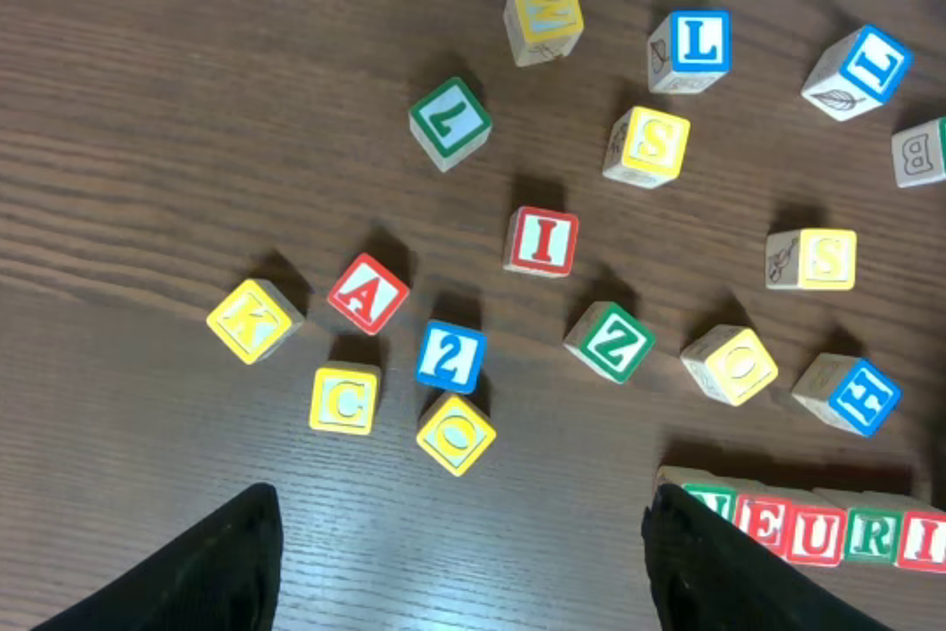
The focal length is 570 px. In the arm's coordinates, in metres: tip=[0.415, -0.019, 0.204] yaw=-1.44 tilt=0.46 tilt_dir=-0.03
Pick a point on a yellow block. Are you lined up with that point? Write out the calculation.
Yellow block: pixel (458, 435)
Spot straight below the gripper: (426, 384)
Gap right in the image ~ 0.015 m
Gap up in the image ~ -0.025 m
Image right, in the arm's axes = (cos(yaw), sin(yaw)) = (cos(-1.44), sin(-1.44)) = (0.130, -0.991)
Image up, in the arm's axes = (-sin(yaw), cos(yaw)) = (0.991, 0.130)
Move = gap right * image right + gap up * image up = 0.015 * (0.130, -0.991) + (-0.025) * (0.991, 0.130) = (-0.023, -0.018) m
Goal = tip + move = (0.415, -0.019) + (-0.023, -0.018) = (0.392, -0.037) m
Length of the move = sqrt((-0.023)**2 + (-0.018)**2) = 0.029 m
Lined up (within 0.02 m)? 0.029 >= 0.02, so no
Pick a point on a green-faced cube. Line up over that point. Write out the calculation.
Green-faced cube: pixel (449, 120)
Spot straight below the gripper: (426, 384)
Gap right in the image ~ 0.009 m
Gap up in the image ~ 0.127 m
Image right, in the arm's axes = (cos(yaw), sin(yaw)) = (cos(-1.44), sin(-1.44)) = (0.130, -0.991)
Image up, in the arm's axes = (-sin(yaw), cos(yaw)) = (0.991, 0.130)
Move = gap right * image right + gap up * image up = 0.009 * (0.130, -0.991) + 0.127 * (0.991, 0.130) = (0.127, 0.008) m
Goal = tip + move = (0.415, -0.019) + (0.127, 0.008) = (0.542, -0.011) m
Length of the move = sqrt(0.127**2 + 0.008**2) = 0.127 m
Already lined up (within 0.02 m)? 0.127 >= 0.02, so no
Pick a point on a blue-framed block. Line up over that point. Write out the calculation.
Blue-framed block: pixel (445, 379)
Spot straight below the gripper: (426, 384)
Gap right in the image ~ 0.008 m
Gap up in the image ~ 0.003 m
Image right, in the arm's axes = (cos(yaw), sin(yaw)) = (cos(-1.44), sin(-1.44)) = (0.130, -0.991)
Image up, in the arm's axes = (-sin(yaw), cos(yaw)) = (0.991, 0.130)
Move = gap right * image right + gap up * image up = 0.008 * (0.130, -0.991) + 0.003 * (0.991, 0.130) = (0.004, -0.008) m
Goal = tip + move = (0.415, -0.019) + (0.004, -0.008) = (0.419, -0.027) m
Length of the move = sqrt(0.004**2 + (-0.008)**2) = 0.009 m
Already lined up (within 0.02 m)? 0.009 < 0.02, so yes
